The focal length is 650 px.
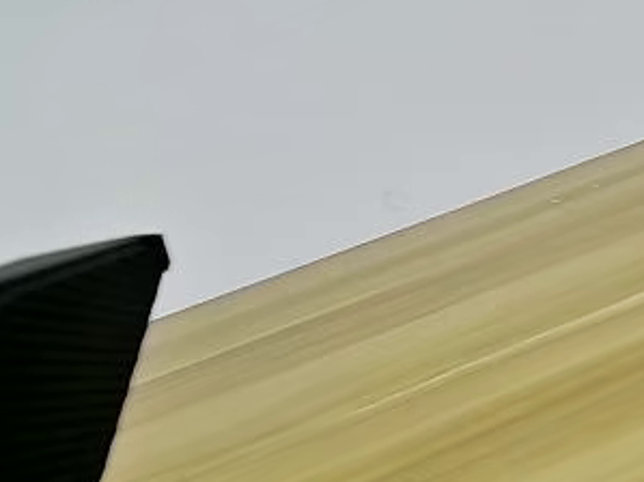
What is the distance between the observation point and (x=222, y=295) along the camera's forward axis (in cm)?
69.7

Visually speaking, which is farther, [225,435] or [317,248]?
[317,248]

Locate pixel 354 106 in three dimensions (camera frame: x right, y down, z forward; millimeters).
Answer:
(32, -131, 632)

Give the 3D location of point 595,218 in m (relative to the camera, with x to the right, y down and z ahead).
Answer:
(0.245, -0.020, 0.557)

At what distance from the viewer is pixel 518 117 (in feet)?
2.142

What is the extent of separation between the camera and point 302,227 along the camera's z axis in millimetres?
659

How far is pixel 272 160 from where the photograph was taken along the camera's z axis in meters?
0.638

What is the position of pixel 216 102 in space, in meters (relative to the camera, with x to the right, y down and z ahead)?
(-0.095, -0.129, 0.616)

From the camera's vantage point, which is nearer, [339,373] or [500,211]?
[339,373]

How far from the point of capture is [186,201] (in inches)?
25.12

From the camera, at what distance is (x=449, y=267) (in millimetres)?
575

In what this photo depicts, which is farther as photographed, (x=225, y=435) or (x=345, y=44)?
(x=345, y=44)

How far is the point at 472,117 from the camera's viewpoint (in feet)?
2.126

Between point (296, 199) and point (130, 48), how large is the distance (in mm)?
198

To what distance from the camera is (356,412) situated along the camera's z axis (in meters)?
0.403

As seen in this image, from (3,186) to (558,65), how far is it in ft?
1.760

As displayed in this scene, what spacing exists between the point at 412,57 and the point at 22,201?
0.378 metres

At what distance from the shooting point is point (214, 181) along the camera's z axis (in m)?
0.636

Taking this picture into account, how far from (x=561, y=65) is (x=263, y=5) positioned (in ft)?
0.993

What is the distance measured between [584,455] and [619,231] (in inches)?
10.77

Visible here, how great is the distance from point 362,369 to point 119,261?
38.2cm
